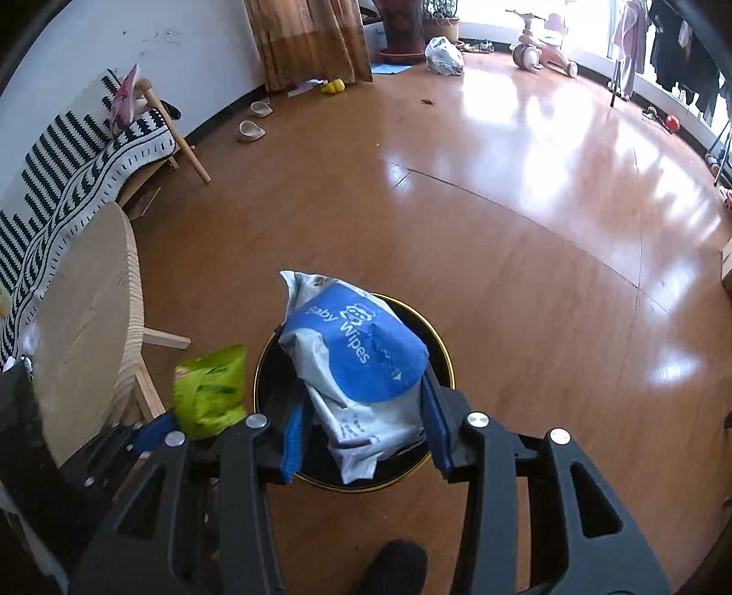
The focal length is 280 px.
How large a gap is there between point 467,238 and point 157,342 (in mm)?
849

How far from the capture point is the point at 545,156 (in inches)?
30.94

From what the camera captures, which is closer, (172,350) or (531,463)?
(531,463)

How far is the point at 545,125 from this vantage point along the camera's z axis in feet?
2.92

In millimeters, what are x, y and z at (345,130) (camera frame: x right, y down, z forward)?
(-92, -722, 1039)

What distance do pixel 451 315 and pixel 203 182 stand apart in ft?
4.11

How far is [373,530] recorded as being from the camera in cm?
40.5

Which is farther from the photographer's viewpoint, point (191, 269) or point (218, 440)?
point (191, 269)

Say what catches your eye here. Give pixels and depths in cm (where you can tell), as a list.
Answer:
- striped sofa throw (68, 155)
- blue-and-white baby wipes pack (357, 366): 9.5 cm
- glossy wooden floor (525, 219): 66.8 cm

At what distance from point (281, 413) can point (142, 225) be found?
1.62 m

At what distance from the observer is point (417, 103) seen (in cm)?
108.0

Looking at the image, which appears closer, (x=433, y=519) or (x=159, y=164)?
(x=433, y=519)

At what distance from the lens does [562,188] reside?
2.306ft

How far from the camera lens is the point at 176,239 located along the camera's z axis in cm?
93.6

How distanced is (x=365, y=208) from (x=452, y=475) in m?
0.78

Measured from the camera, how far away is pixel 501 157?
0.80 metres

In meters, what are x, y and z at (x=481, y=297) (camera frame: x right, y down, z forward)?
(0.256, -0.004, 0.592)

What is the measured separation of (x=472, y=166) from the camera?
2.626ft
